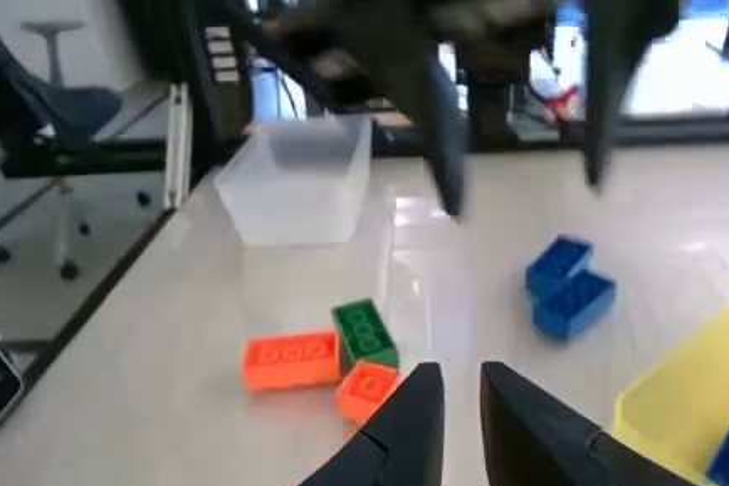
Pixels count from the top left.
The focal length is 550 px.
spatial distance the red-orange block seen at (294, 360) to the small blue studded plastic brick seen at (563, 259): 225 mm
the red-orange block seen at (294, 360) distance from lens: 362 mm
the red-orange block seen at (294, 360) max extent: 63 mm
depth of the small blue studded plastic brick seen at (563, 259): 442 mm
